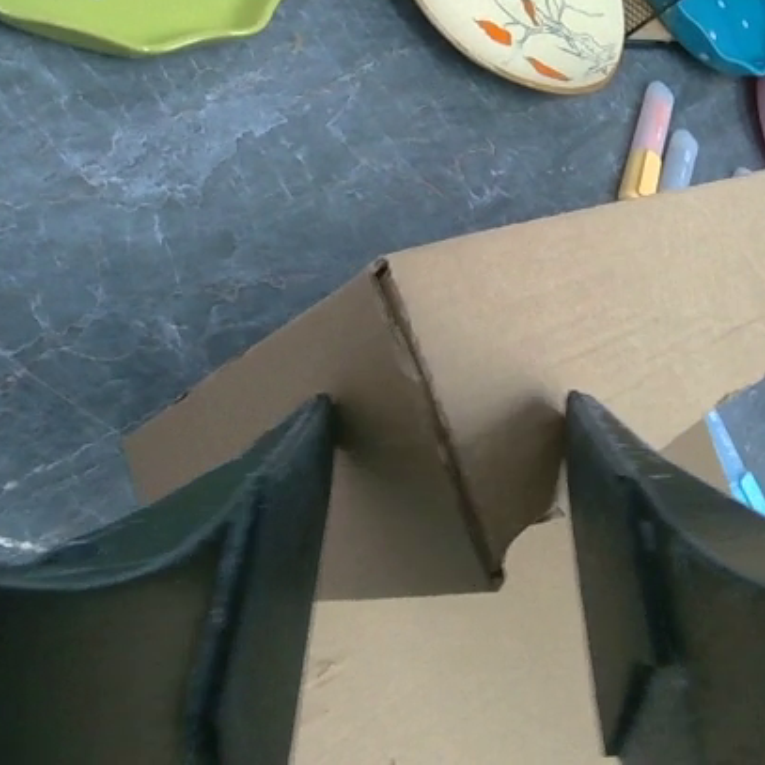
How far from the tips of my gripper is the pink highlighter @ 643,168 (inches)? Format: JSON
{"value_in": 14.7}
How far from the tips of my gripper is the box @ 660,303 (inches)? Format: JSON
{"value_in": 2.4}
